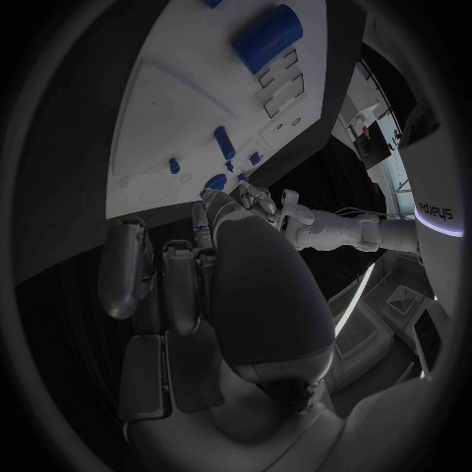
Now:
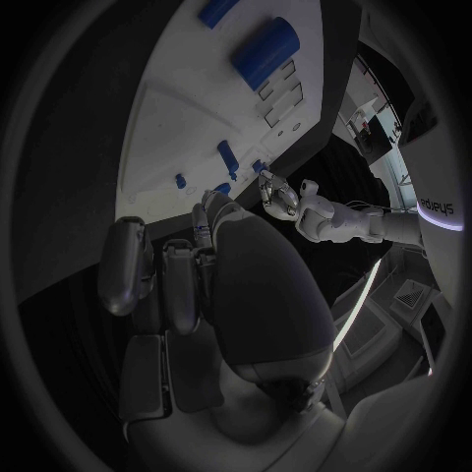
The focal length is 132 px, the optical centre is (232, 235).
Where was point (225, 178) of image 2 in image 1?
[222, 168]
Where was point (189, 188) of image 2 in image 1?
[184, 175]
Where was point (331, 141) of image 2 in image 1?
[330, 142]
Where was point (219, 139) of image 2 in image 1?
[216, 124]
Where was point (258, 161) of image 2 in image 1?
[256, 154]
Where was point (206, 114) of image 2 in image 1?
[204, 96]
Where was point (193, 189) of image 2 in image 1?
[188, 177]
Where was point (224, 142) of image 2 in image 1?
[221, 128]
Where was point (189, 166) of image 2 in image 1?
[184, 151]
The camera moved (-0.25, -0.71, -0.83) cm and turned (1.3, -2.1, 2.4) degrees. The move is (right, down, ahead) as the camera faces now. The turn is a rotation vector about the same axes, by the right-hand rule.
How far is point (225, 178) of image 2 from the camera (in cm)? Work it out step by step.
In image 1: (222, 168)
Lens distortion: too large to triangulate
Depth by eye ~ 30.3 cm
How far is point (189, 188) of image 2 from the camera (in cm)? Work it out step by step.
In image 1: (184, 175)
Lens distortion: too large to triangulate
Depth by eye ~ 24.6 cm
